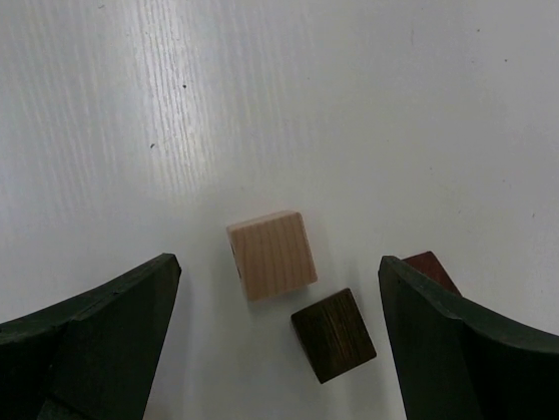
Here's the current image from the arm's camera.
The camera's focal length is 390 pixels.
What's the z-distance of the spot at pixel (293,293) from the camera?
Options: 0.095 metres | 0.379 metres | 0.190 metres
0.190 metres
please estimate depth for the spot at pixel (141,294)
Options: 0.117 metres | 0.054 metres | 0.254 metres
0.117 metres
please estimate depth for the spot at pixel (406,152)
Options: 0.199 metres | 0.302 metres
0.199 metres
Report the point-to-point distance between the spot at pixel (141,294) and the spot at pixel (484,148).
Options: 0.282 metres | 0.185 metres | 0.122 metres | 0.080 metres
0.185 metres
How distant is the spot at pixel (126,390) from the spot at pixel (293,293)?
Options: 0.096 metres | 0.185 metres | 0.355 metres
0.096 metres
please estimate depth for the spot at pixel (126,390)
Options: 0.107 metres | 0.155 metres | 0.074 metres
0.107 metres
